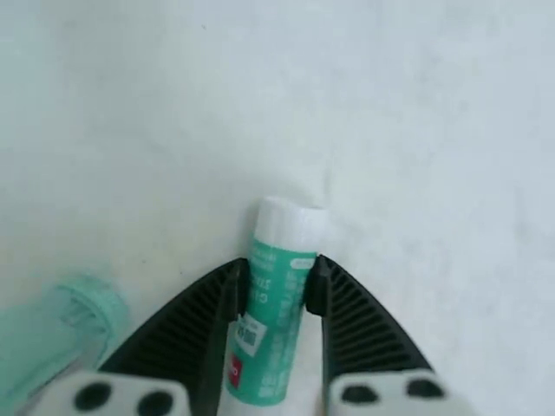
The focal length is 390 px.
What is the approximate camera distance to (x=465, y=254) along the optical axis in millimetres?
147

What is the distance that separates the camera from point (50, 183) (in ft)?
0.480

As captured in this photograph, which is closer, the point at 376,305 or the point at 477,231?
the point at 376,305

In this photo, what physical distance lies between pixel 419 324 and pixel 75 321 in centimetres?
13.0

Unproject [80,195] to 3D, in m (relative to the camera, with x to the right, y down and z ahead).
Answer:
(-0.077, -0.005, 0.147)

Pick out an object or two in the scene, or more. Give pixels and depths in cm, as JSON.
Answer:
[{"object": "glue stick", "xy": [284, 228], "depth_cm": 12.6}]

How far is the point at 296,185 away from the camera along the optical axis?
144mm

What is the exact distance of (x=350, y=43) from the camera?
13.6 centimetres

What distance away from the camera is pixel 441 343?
0.152m

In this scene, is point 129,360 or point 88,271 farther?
point 88,271

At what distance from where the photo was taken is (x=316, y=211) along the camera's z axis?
0.127 m

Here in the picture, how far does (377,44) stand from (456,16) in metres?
0.028

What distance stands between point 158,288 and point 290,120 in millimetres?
82

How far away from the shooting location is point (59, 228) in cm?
14.9

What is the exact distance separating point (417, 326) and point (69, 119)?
15.1cm

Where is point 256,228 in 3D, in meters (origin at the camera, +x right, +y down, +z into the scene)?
(-0.010, 0.007, 0.133)

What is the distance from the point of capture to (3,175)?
14.6 cm

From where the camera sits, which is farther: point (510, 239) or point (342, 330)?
point (510, 239)
